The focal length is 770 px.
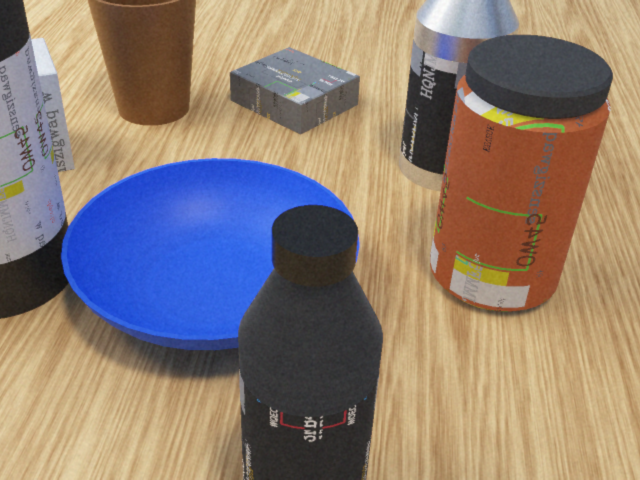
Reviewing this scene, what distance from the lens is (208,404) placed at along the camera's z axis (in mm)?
410

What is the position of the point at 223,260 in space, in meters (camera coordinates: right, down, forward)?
(-0.062, 0.013, 0.499)

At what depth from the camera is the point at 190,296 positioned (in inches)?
18.54

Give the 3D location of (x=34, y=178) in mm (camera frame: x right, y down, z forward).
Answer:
(-157, -34, 423)

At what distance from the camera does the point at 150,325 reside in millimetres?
443

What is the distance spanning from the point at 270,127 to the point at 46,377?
11.92 inches

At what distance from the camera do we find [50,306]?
0.465 meters

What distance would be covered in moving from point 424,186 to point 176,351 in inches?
9.39

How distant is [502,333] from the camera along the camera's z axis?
1.515ft

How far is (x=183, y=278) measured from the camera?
48.4 cm

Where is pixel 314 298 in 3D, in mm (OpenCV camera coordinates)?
(-2, 20, 267)

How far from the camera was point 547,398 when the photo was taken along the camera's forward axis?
0.423m

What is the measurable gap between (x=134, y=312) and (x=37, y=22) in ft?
1.583

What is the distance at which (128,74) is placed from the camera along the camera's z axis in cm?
60.9

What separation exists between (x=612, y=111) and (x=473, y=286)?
31.6 centimetres

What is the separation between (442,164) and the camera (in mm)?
565
